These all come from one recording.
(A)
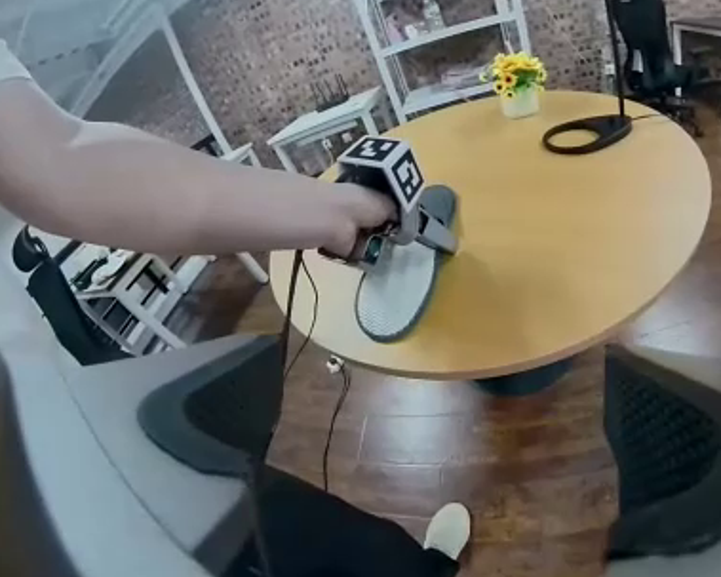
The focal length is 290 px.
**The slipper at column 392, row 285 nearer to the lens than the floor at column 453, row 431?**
yes

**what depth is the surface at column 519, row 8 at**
45.2 in

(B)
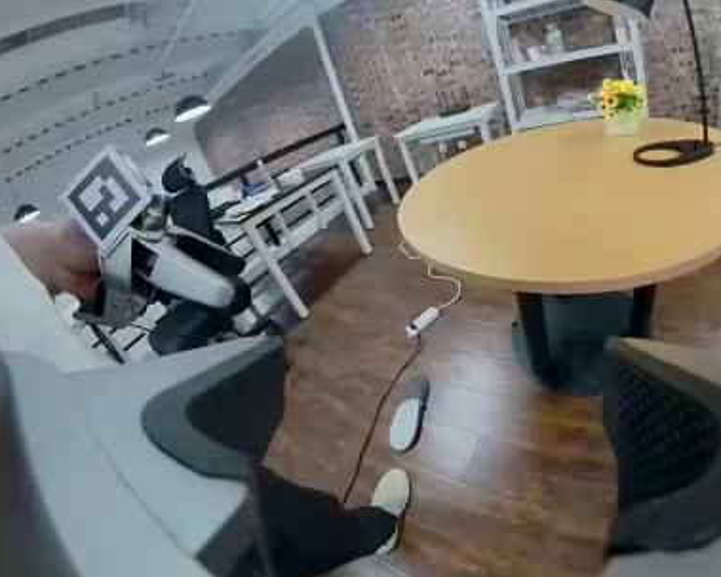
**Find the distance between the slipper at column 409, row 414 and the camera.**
50.4 in

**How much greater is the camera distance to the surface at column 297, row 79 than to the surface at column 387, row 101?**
25.9 in

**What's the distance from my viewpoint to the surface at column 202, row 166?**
304.8 in

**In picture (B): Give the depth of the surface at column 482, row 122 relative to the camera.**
75.6 in

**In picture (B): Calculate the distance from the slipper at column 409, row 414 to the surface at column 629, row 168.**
49.7 in

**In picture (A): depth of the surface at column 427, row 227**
14.7 in

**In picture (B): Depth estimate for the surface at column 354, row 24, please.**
109.0 in

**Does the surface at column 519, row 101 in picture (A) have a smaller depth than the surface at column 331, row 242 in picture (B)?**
yes

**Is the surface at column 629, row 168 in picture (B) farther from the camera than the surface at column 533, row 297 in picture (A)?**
yes

